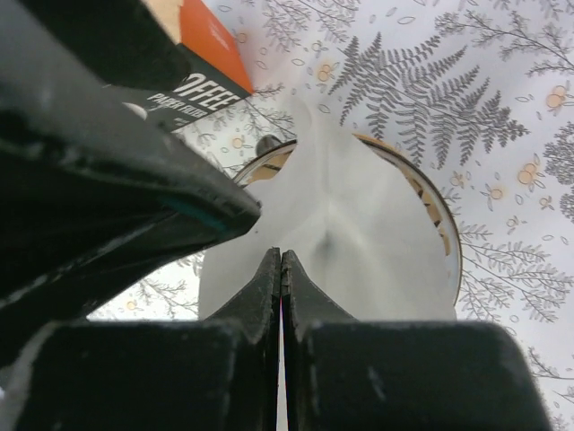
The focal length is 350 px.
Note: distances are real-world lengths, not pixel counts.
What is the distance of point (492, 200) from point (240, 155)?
0.709 ft

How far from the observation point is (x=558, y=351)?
29.2cm

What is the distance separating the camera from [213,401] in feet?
0.098

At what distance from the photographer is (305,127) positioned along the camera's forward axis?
0.999ft

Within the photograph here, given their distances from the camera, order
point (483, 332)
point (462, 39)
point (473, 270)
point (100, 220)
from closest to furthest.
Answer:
point (483, 332) < point (100, 220) < point (462, 39) < point (473, 270)

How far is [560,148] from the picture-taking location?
0.270m

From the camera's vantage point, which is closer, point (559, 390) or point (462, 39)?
point (462, 39)

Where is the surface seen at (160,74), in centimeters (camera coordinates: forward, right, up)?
(11.9, -4.2, 4.8)

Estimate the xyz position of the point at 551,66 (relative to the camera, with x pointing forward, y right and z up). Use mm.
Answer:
(263, 201, 113)

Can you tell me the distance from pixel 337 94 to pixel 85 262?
0.264 meters

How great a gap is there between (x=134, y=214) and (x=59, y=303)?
0.028 m

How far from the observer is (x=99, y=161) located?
0.156ft

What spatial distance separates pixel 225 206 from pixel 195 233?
1.2cm

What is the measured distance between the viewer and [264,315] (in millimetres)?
82

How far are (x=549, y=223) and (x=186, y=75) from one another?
11.68 inches

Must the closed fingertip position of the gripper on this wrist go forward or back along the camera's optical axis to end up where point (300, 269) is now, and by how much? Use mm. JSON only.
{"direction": "back", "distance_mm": 31}

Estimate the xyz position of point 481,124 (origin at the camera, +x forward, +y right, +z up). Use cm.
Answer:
(27.8, 15.6, 7.4)

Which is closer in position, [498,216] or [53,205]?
[53,205]

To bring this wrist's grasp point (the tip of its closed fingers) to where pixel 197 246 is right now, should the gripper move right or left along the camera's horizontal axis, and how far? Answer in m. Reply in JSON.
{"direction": "left", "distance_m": 0.021}

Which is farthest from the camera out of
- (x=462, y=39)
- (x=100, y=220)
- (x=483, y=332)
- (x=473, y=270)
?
(x=473, y=270)

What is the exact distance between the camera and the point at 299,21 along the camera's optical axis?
11.47 inches

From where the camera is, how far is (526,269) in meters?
0.287

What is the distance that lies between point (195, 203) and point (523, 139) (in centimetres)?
29.3

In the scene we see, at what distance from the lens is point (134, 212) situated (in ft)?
0.216

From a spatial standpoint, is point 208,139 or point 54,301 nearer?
point 54,301

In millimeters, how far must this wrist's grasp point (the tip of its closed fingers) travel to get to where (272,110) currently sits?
192

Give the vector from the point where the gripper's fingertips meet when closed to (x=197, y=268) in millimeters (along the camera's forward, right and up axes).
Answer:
(193, -83, -33)
